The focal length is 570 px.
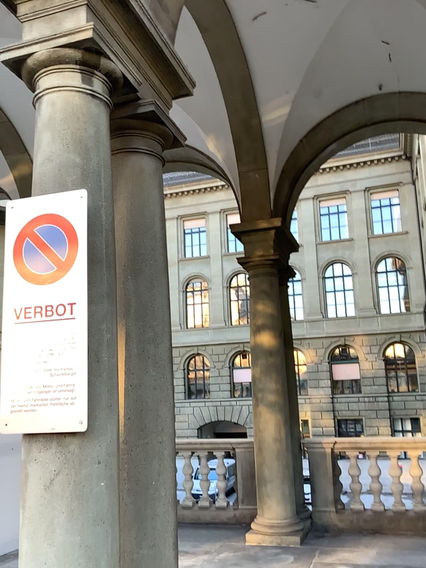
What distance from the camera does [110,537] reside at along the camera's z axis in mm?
2349

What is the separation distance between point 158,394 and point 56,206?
113cm

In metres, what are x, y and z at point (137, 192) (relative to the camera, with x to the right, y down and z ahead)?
(-0.42, -0.51, 3.19)

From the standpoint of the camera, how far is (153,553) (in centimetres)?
286

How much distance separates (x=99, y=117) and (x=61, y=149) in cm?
24

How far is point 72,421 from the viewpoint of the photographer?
2278mm

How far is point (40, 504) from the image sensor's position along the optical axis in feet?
7.38

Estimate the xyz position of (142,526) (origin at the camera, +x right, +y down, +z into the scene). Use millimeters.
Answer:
(-358, 1233, 2880)

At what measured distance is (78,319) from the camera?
238 centimetres

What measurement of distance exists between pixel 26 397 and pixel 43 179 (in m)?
0.97

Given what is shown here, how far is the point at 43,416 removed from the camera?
2276 mm

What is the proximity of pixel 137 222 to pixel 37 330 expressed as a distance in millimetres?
1019

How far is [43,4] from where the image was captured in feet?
8.94

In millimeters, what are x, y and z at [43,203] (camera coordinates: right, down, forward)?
(-745, -352, 2502)

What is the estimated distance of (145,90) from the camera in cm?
306

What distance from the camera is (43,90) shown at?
2.68 meters

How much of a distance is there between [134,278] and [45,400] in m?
0.97
